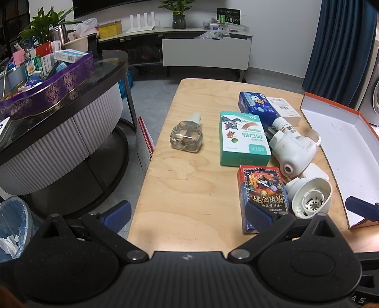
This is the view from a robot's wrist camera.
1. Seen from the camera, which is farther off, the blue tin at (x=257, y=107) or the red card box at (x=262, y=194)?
The blue tin is more distant.
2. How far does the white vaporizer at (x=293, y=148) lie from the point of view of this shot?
About 21.4 cm from the camera.
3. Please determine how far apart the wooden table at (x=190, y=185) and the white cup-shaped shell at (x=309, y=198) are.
About 15.4 cm.
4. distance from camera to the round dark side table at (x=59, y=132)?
Depth: 34.6 cm.
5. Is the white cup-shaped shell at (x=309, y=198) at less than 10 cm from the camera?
no
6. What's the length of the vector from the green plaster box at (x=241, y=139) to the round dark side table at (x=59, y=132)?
Best guess: 41.0 cm.
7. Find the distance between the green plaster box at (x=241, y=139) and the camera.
Roughly 24.4 cm from the viewpoint.
